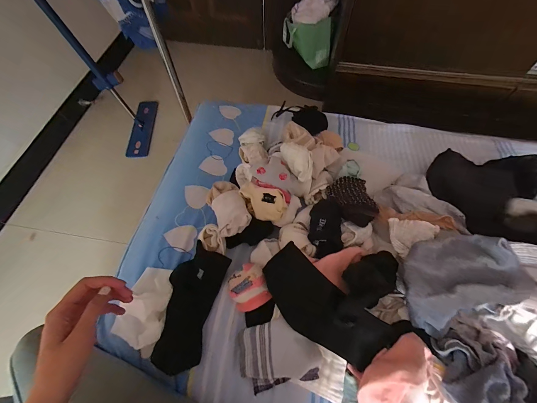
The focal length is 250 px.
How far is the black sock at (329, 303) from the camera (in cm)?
41.3
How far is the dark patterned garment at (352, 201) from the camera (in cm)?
49.6
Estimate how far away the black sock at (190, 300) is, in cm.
45.2
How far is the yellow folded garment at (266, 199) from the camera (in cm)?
48.1
